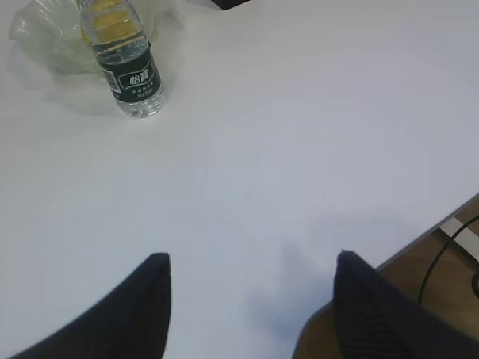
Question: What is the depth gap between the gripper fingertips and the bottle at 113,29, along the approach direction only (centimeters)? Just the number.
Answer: 31.5

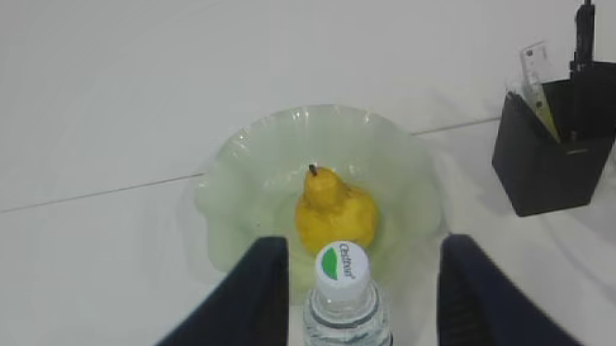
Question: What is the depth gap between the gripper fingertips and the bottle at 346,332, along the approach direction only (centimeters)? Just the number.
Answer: 20.5

